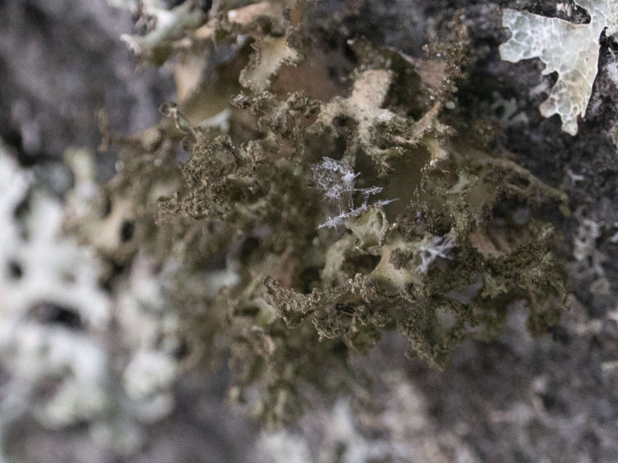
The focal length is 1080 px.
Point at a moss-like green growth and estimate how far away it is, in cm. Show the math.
Location: (331, 215)
Edges: (111, 198), (551, 229)
Apparent span = √((551 - 111)² + (229 - 198)²) = 441 px
Actual span ≈ 2.3 cm
Depth = focal length × actual span / apparent span = 1080 × 2.3 / 441 = 5.6 cm
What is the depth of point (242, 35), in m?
0.058
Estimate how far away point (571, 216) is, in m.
0.062
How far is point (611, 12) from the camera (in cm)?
5.3
